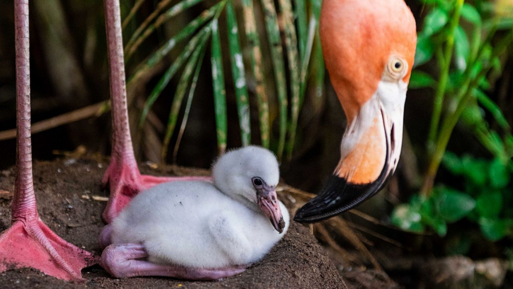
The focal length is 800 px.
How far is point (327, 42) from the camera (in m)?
0.54
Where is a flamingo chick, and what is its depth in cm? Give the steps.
Location: (200, 223)
Edges: (101, 261), (275, 192)
Apparent size = sqrt((275 - 101)^2 + (261 - 192)^2) = 187 px
Real size: about 12.0 cm
Distance = focal length * real size / apparent size = 800 * 12.0 / 187 = 51.3 cm
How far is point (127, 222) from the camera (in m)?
0.52
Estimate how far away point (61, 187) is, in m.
0.60
